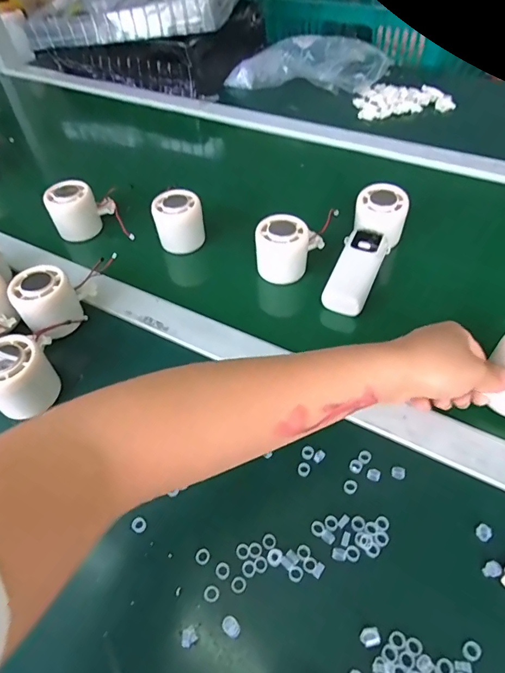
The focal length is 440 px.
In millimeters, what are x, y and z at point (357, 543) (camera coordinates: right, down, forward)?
(74, 147, 308)

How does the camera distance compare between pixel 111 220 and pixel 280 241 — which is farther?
pixel 111 220

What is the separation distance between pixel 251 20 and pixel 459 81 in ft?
1.559

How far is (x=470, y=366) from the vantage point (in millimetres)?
303

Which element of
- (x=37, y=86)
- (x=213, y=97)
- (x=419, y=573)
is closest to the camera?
(x=419, y=573)

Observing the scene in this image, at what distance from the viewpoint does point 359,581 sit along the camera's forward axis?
29.4cm

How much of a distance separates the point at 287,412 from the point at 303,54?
28.26 inches

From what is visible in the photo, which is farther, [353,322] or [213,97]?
[213,97]

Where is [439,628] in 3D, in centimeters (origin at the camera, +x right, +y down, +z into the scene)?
(11.8, 18.5, 27.6)

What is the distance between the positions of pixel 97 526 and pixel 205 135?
851 mm

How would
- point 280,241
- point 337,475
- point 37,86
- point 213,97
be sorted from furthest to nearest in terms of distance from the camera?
point 37,86, point 213,97, point 280,241, point 337,475

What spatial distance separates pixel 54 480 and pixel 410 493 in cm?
25.1

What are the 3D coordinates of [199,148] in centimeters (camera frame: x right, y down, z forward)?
(-11.1, -39.9, 92.5)

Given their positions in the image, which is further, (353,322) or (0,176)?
(0,176)

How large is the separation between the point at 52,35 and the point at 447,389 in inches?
36.50

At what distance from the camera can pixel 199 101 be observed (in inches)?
31.80

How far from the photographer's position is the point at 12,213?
0.685 m

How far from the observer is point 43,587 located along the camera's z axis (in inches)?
7.96

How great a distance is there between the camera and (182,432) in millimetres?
248

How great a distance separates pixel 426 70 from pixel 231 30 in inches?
17.87

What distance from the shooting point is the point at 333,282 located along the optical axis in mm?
453

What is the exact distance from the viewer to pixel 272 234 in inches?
18.05

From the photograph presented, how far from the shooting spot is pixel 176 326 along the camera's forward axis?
0.448 meters
